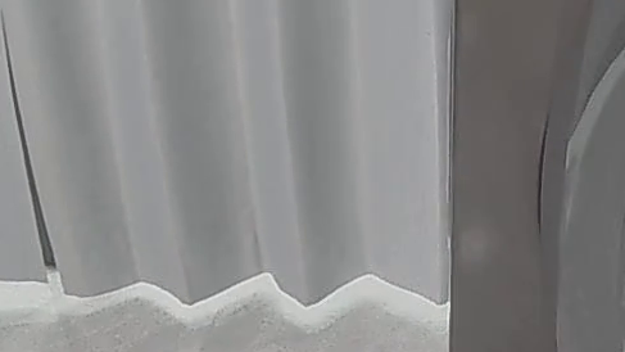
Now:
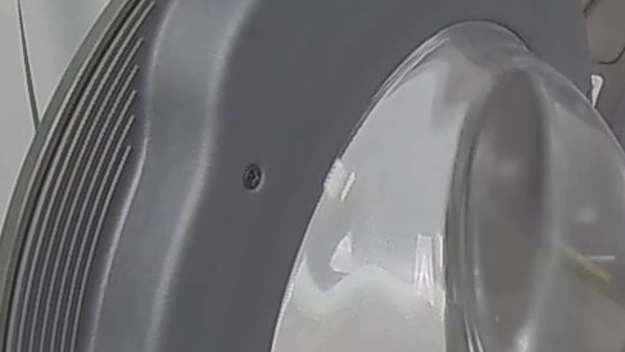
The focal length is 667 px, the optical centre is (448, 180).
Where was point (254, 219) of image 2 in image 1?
moved
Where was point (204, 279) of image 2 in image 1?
moved
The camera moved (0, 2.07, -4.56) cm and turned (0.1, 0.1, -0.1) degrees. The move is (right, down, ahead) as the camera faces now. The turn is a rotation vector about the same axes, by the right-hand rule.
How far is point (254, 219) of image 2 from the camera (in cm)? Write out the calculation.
Same point in image 1: it moved, so can't triangulate
Depth ≈ 20.0 cm
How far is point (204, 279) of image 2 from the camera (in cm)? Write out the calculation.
Same point in image 1: it moved, so can't triangulate
Depth ≈ 18.7 cm
